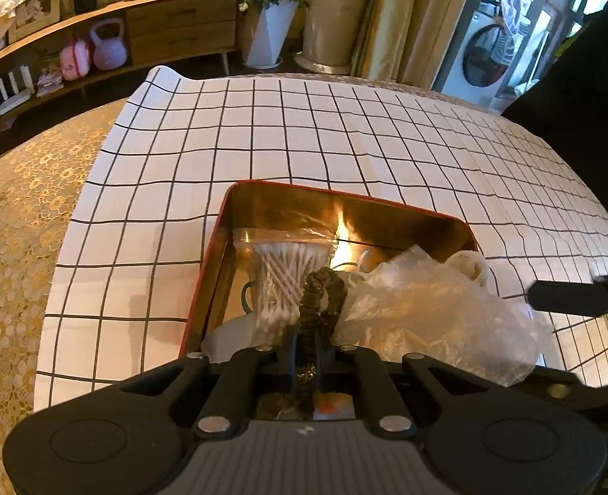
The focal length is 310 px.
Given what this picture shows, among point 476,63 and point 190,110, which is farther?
point 476,63

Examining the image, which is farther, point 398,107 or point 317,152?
point 398,107

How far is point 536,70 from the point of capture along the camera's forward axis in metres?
1.627

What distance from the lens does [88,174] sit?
0.259 metres

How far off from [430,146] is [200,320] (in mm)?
356

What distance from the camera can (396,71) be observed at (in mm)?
1378

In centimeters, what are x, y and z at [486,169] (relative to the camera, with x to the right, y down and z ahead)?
(25.8, -11.3, 37.6)

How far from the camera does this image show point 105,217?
9.56 inches

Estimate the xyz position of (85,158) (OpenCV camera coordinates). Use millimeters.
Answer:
(-258, -108, 289)

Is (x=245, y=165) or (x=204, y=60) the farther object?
(x=204, y=60)

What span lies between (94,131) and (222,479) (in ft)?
1.403

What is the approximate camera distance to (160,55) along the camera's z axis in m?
1.123

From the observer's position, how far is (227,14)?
3.573ft

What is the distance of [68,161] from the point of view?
11.19 inches

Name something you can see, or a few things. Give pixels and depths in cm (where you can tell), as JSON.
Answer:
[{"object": "black grid", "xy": [308, 129], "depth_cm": 35.4}, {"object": "washing machine", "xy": [481, 57], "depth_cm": 136.7}, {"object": "red tin box", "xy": [213, 248], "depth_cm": 17.9}, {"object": "gold lace cover", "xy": [19, 232]}, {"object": "crumpled clear plastic bag", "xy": [432, 310]}, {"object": "dark scrunchie", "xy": [321, 292]}]

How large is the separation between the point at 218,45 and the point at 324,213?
1425 mm

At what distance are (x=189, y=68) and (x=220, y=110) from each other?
1.300m

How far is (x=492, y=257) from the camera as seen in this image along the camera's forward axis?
28.0 cm
